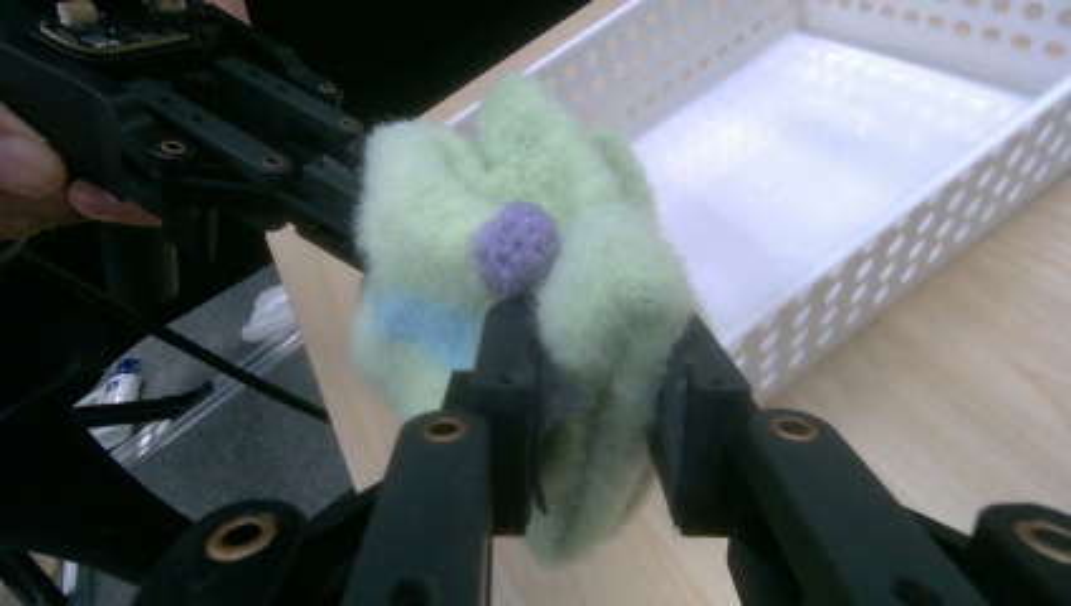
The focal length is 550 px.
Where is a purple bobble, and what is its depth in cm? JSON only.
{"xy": [516, 248], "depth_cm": 9.2}
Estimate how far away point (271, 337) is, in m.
1.389
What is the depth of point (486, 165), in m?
0.113
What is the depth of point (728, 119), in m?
0.350
